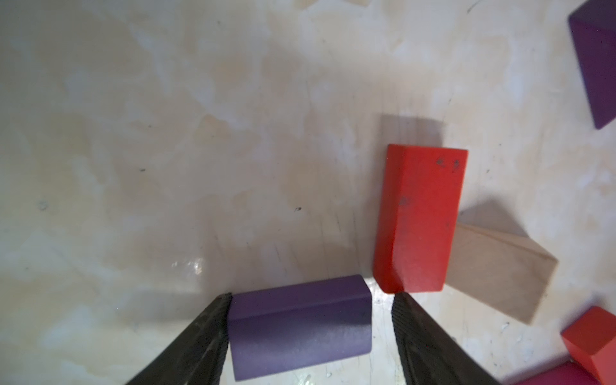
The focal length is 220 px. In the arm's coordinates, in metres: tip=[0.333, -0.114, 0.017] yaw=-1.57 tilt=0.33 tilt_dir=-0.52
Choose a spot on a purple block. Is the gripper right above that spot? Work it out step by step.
Purple block: at (302, 325)
Spot straight below the gripper: (310, 306)
Offset right in the picture ≈ -0.005 m
Offset up in the picture ≈ -0.002 m
Picture right, in the arm's axes = (cos(yaw), sin(yaw)) = (cos(-1.57), sin(-1.57)) = (0.001, -1.000)
Picture up, in the arm's axes = (-sin(yaw), cos(yaw)) = (1.000, 0.001)
Move = offset right × picture right + offset up × picture up = -0.005 × (0.001, -1.000) + (-0.002) × (1.000, 0.001) = (-0.002, 0.005) m
Goal = tip + move = (0.333, -0.114) + (-0.002, 0.005) = (0.331, -0.109) m
Distance to move = √((-0.002)² + 0.005²) = 0.005 m
Lined up (within 0.02 m)? 0.005 < 0.02, so yes
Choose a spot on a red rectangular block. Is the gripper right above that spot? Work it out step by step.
Red rectangular block: at (424, 171)
Spot straight below the gripper: (310, 306)
Offset right in the picture ≈ 0.043 m
Offset up in the picture ≈ 0.056 m
Picture right, in the arm's axes = (cos(yaw), sin(yaw)) = (cos(-1.57), sin(-1.57)) = (0.001, -1.000)
Picture up, in the arm's axes = (-sin(yaw), cos(yaw)) = (1.000, 0.001)
Move = offset right × picture right + offset up × picture up = 0.043 × (0.001, -1.000) + 0.056 × (1.000, 0.001) = (0.056, -0.043) m
Goal = tip + move = (0.333, -0.114) + (0.056, -0.043) = (0.389, -0.157) m
Distance to move = √(0.056² + (-0.043)²) = 0.071 m
Lined up (within 0.02 m)? 0.071 ≥ 0.02, so no
